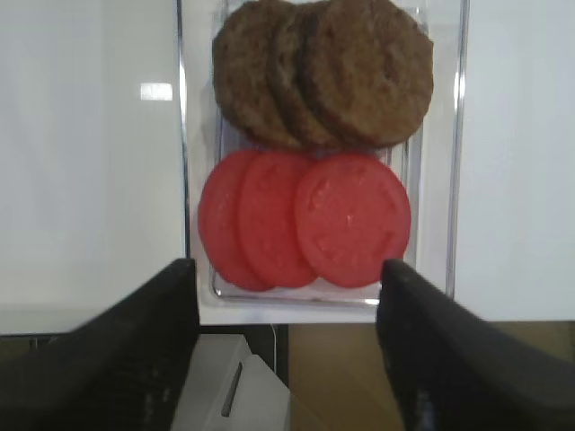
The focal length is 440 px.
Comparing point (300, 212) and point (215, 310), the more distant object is point (215, 310).
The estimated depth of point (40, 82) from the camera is 11.0 inches.
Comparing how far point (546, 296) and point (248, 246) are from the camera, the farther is point (546, 296).
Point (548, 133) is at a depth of 11.4 inches.
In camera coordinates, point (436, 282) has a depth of 11.4 inches.
